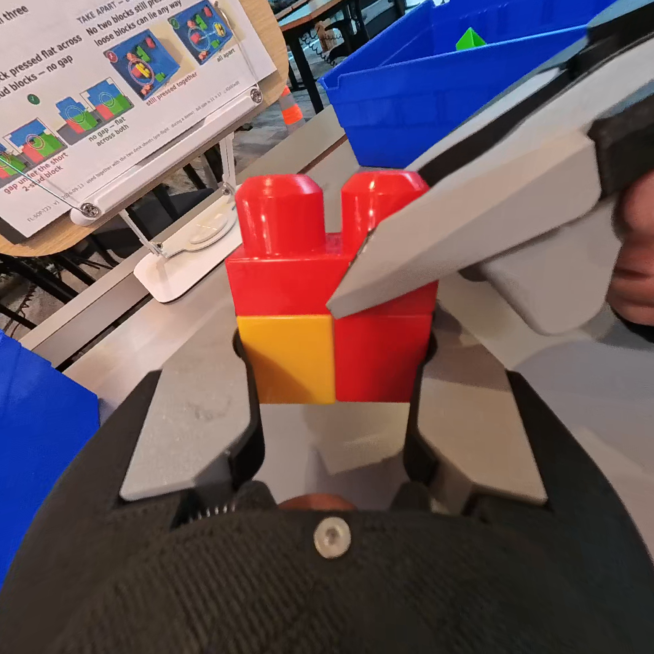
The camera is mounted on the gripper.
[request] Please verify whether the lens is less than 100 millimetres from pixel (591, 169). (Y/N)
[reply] Y.
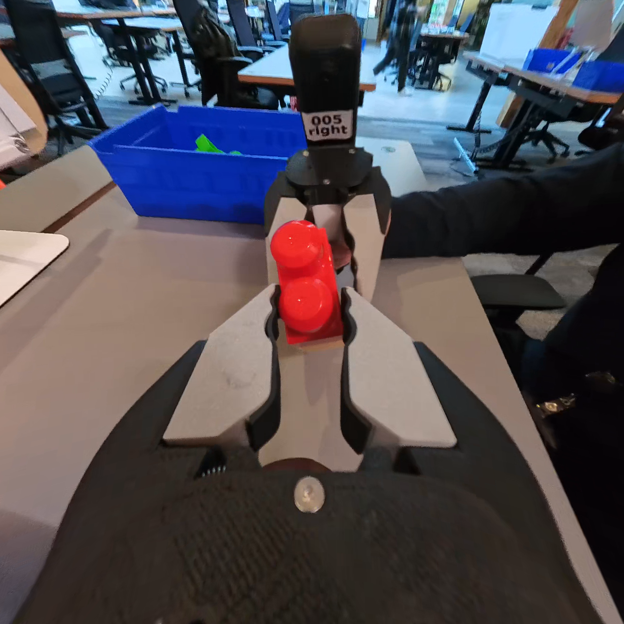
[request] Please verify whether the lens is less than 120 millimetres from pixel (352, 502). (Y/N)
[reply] Y.
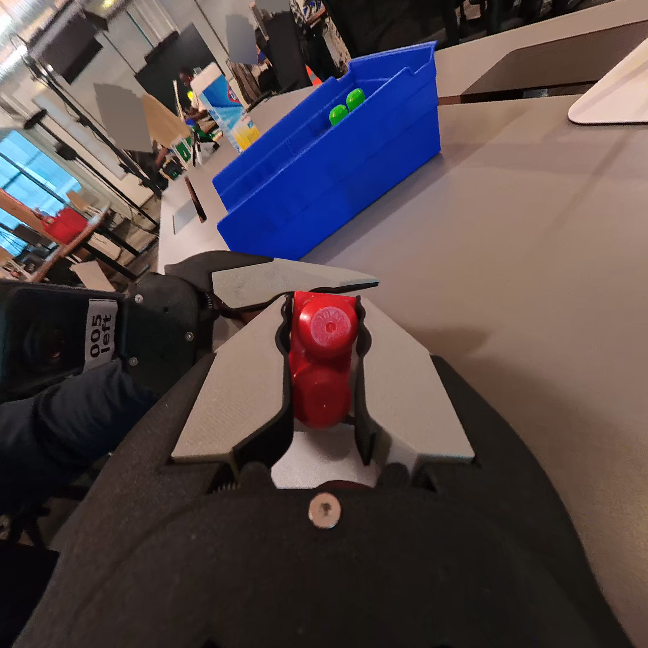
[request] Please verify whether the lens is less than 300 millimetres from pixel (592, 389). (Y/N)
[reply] Y.
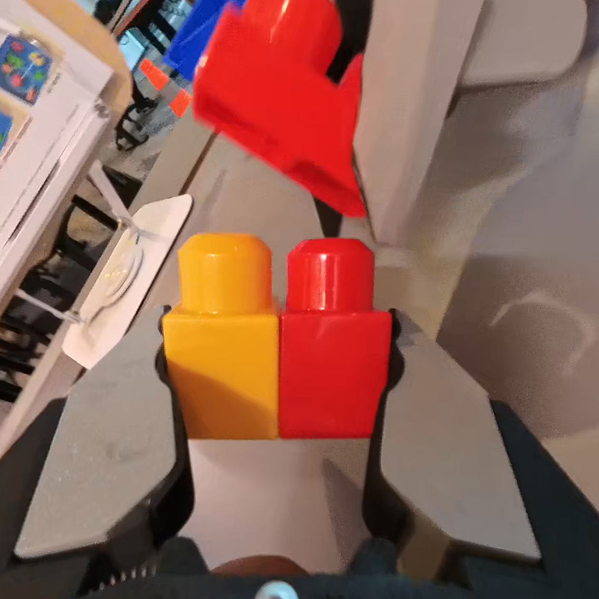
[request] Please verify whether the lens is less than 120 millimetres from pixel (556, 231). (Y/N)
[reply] N.
